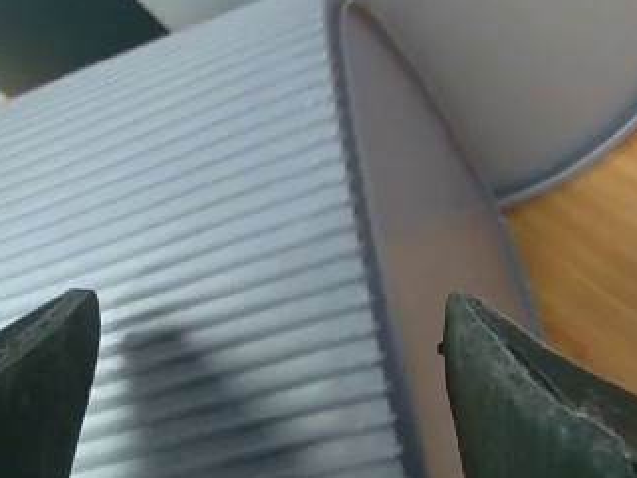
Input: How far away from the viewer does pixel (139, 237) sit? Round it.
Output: Around 6 in
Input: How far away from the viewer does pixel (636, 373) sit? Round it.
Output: Around 12 in
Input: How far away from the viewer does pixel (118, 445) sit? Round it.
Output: Around 6 in
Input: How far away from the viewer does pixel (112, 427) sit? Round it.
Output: Around 6 in
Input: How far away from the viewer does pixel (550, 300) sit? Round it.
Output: Around 13 in
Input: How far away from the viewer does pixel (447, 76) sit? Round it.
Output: Around 11 in
